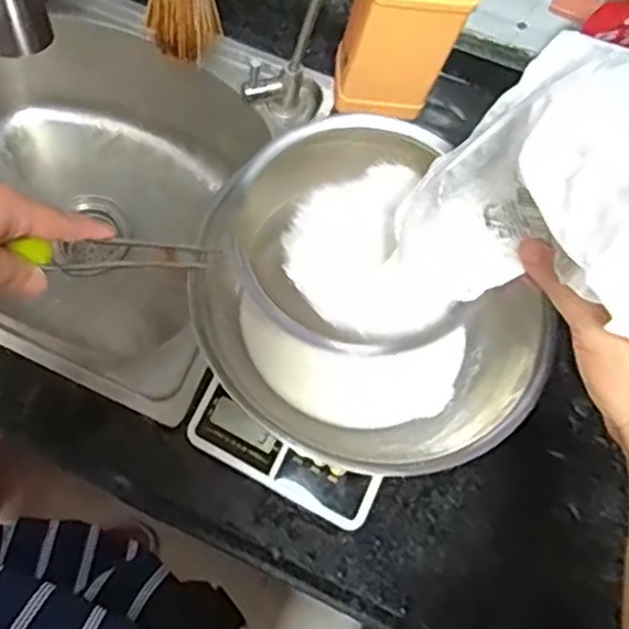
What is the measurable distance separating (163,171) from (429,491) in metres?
0.51

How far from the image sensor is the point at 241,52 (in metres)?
0.72

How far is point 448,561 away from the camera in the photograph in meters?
0.60

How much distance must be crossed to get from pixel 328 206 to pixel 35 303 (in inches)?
16.34

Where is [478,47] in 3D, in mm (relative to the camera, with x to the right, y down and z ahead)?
(164, -275, 719)

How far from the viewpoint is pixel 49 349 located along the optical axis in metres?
0.58

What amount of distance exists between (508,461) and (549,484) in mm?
37

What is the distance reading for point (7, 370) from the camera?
22.09 inches

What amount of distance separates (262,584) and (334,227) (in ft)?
3.09

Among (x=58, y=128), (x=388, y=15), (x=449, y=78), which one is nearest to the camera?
(x=388, y=15)

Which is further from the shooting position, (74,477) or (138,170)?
(138,170)

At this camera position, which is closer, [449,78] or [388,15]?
[388,15]

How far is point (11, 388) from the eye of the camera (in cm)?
56.1

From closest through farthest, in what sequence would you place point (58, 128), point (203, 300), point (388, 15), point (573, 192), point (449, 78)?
point (573, 192)
point (203, 300)
point (388, 15)
point (449, 78)
point (58, 128)

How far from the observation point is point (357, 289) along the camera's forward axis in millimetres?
505

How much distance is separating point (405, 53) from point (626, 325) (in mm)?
385

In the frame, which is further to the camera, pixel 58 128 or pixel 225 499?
pixel 58 128

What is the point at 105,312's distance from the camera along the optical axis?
796mm

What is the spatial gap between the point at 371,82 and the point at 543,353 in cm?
29.9

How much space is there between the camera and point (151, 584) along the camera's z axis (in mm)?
395

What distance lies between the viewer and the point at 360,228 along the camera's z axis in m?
0.52

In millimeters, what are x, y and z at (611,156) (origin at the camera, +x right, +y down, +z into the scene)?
(121, -68, 309)

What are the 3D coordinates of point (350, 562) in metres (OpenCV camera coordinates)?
(0.022, 0.190, 0.575)
